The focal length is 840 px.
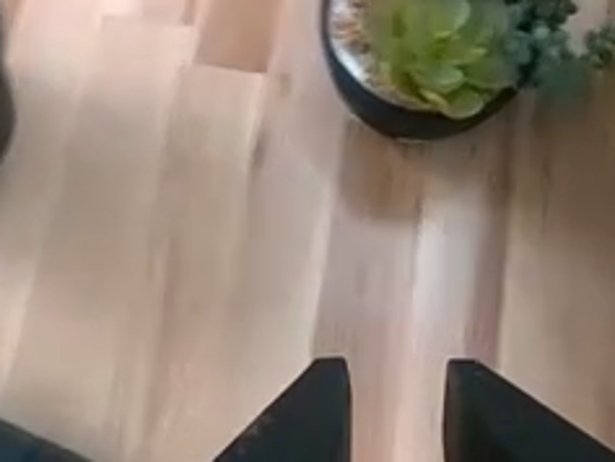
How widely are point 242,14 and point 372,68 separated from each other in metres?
0.112

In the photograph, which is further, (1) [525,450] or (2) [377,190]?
(2) [377,190]

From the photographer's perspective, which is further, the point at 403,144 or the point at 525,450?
the point at 403,144

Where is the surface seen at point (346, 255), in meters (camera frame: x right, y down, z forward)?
(0.019, 0.012, 0.407)

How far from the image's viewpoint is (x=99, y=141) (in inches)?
16.71

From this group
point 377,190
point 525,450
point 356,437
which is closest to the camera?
point 525,450

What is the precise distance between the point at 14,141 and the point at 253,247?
0.131 metres

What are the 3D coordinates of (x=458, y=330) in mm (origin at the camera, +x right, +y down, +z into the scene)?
(71, 48, 395)

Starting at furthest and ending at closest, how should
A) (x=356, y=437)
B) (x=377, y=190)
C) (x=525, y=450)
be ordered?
(x=377, y=190) → (x=356, y=437) → (x=525, y=450)

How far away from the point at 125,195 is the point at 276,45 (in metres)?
0.112

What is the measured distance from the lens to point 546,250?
410 millimetres

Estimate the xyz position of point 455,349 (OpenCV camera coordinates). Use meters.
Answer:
(0.070, 0.056, 0.392)

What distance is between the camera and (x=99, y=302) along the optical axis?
0.396 m

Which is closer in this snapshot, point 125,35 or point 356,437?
point 356,437

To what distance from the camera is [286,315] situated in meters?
0.396

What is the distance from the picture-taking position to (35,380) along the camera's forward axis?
38.4 cm

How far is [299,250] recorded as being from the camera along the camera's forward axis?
40.7 centimetres

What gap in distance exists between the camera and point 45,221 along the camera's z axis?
1.343ft

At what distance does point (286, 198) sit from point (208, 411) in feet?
0.359

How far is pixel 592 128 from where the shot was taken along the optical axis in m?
0.433

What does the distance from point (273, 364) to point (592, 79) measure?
225 millimetres

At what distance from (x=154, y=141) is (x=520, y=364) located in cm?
20.9

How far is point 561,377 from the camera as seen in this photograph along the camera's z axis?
388 mm
